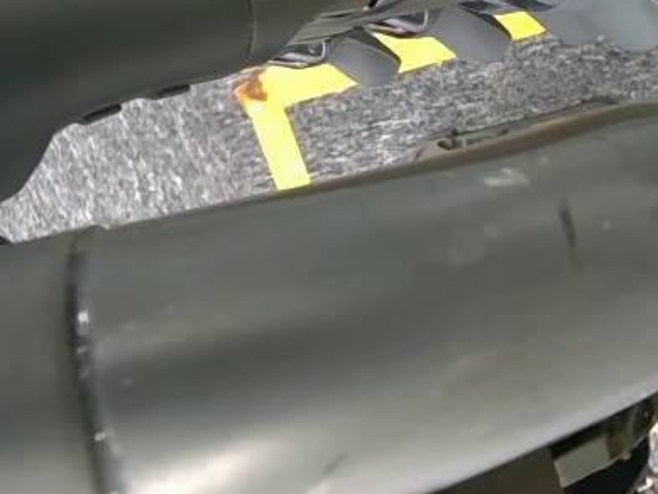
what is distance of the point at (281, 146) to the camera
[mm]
781 millimeters

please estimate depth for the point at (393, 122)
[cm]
71.0 centimeters

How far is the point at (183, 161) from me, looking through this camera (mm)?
847 millimeters

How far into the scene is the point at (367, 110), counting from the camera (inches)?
28.3 inches

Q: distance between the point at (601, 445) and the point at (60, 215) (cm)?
82.3 centimeters

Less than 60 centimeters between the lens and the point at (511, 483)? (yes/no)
yes

